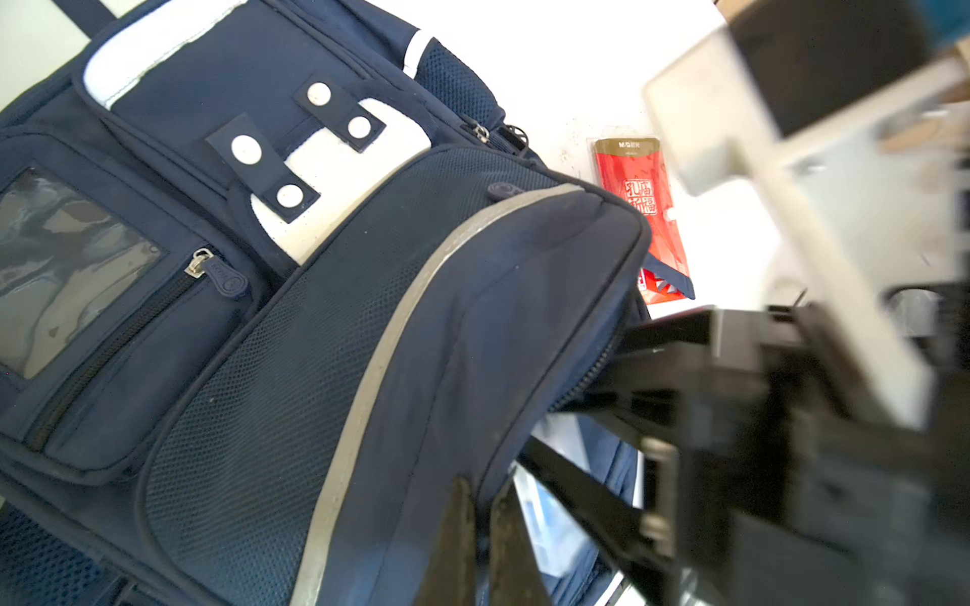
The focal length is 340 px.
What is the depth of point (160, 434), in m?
0.159
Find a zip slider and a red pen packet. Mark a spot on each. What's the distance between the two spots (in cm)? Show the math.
Zip slider: at (230, 283), depth ≈ 18.1 cm
Red pen packet: at (631, 165), depth ≈ 34.6 cm
Gap in the image plane ≈ 31.1 cm
Depth gap = 34.6 − 18.1 = 16.5 cm
Total distance = √(gap in the image plane² + depth gap²) = √(31.1² + 16.5²) = 35.2 cm
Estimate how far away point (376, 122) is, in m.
0.223
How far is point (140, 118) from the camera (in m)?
0.198
